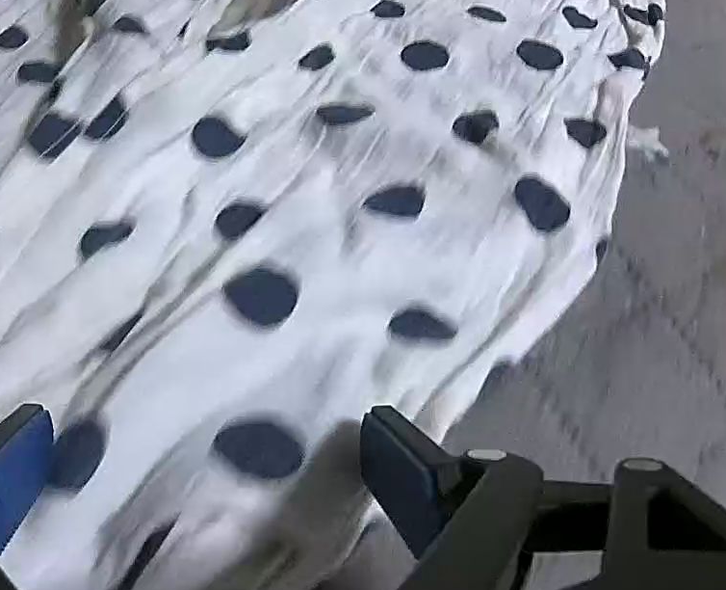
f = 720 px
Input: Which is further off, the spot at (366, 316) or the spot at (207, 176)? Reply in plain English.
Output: In this photo, of the spot at (366, 316) and the spot at (207, 176), the more distant one is the spot at (207, 176).
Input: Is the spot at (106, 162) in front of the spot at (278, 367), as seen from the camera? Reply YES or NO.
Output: NO.
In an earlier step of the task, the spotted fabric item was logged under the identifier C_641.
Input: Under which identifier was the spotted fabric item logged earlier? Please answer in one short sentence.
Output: The spotted fabric item was logged under the identifier C_641.
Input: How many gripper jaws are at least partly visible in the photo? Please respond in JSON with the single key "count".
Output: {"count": 2}
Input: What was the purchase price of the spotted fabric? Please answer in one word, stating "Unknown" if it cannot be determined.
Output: Unknown
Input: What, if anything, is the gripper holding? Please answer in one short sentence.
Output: The gripper is open and does not appear to be holding anything.
